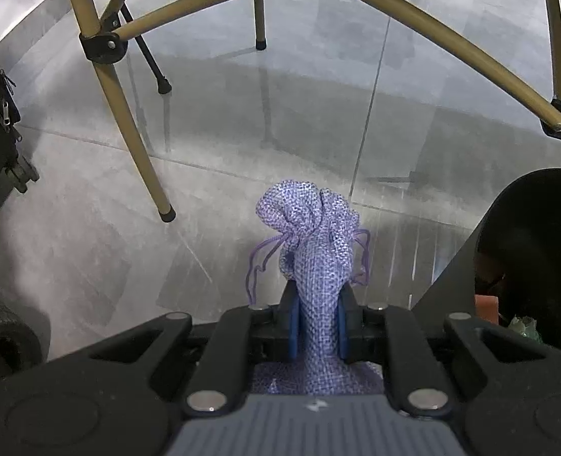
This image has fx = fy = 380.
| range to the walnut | Not in the image. |
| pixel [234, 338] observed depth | 0.087 meters. |
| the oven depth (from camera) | No oven in view. |
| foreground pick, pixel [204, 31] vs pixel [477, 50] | Pixel [477, 50]. |
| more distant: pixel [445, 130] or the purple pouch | Pixel [445, 130]. |
